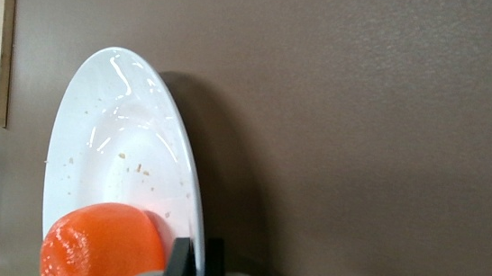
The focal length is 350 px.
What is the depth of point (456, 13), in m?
0.106
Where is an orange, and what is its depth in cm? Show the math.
Location: (95, 250)
Edge pixels: (41, 255), (163, 245)
Size in the image = √((163 − 41)² + (255 − 245)²) = 122 px
Actual size ≈ 6.6 cm
Depth = focal length × actual size / size in the image = 350 × 6.6 / 122 = 18.9 cm
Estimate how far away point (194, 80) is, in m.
0.204
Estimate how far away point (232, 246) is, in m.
0.174
